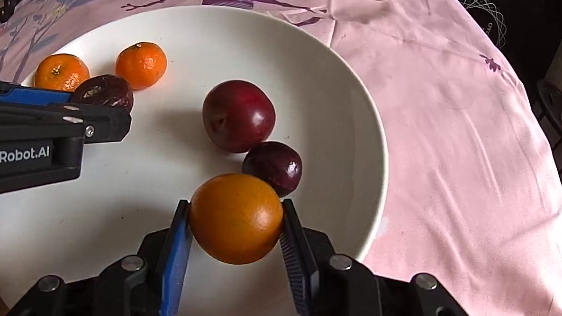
- When the orange fruit at (235, 211) is moved to the white plate at (66, 230), does it go right or left in the photo? Answer in JSON.
- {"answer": "left"}
- Fingers open to 20 mm. Is the orange fruit at (235, 211) too wide for them? Answer in JSON.
- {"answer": true}
